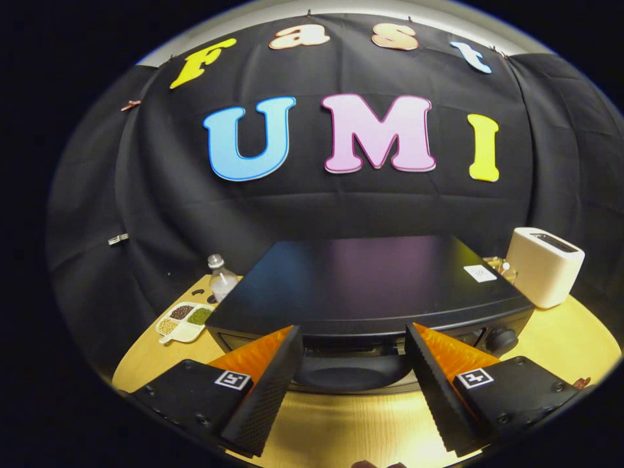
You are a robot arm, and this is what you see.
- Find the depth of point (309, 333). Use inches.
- About 5.8 in from the camera.
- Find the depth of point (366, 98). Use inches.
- About 20.9 in from the camera.
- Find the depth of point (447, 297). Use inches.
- About 6.2 in from the camera.
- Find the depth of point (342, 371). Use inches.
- About 4.8 in from the camera.
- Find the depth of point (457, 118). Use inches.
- About 20.1 in from the camera.
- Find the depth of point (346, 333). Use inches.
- About 5.6 in from the camera.
